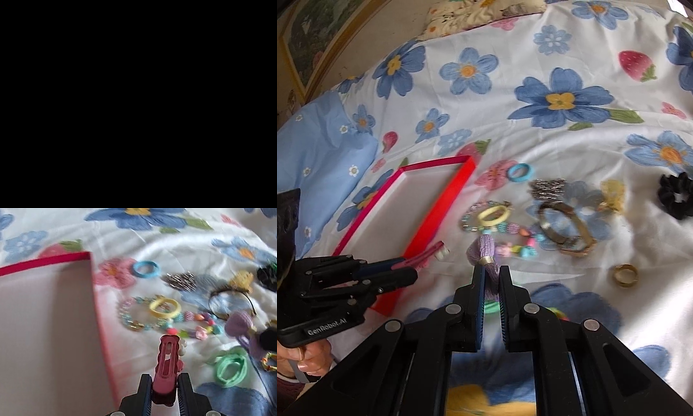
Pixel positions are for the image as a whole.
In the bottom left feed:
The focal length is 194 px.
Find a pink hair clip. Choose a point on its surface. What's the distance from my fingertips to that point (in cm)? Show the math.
Where the fingertips would meet: pixel (164, 380), depth ≈ 13.1 cm
Pink hair clip: pixel (167, 367), depth ≈ 12.9 cm
Forward = object depth - fingertip depth = 12.9 - 13.1 = -0.2 cm
Right of the fingertips ≈ 0.2 cm
Down from the fingertips ≈ -1.0 cm
Straight-line distance = √(forward² + right² + down²) = √((-0.2)² + 0.2² + (-1.0)²) = 1.0 cm
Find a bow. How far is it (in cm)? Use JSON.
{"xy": [240, 324], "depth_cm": 15.5}
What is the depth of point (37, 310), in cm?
20.2
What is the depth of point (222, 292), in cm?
28.7
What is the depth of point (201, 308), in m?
0.26
